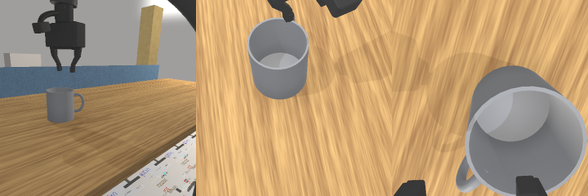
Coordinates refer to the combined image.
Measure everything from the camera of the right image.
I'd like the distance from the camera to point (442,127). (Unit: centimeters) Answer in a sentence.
Point (442,127) appears at a camera distance of 28.1 cm.

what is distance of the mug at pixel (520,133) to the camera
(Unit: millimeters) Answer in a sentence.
The camera sees the mug at pixel (520,133) at a depth of 282 mm.

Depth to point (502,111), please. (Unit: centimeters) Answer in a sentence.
From the viewpoint of this photo, point (502,111) is 27.4 cm away.

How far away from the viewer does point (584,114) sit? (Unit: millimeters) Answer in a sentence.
Point (584,114) appears at a camera distance of 282 mm.

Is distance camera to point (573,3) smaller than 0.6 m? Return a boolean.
True

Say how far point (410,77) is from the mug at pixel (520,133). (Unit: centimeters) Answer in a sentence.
The segment joining point (410,77) and the mug at pixel (520,133) has a length of 13.7 cm.

